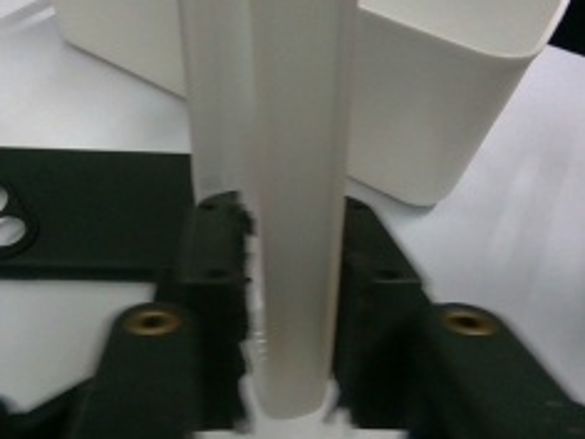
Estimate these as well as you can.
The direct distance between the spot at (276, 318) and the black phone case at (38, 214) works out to 189 mm.
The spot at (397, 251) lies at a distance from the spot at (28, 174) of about 214 mm.
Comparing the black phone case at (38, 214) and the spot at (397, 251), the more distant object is the black phone case at (38, 214).
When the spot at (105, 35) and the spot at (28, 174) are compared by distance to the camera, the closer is the spot at (28, 174).
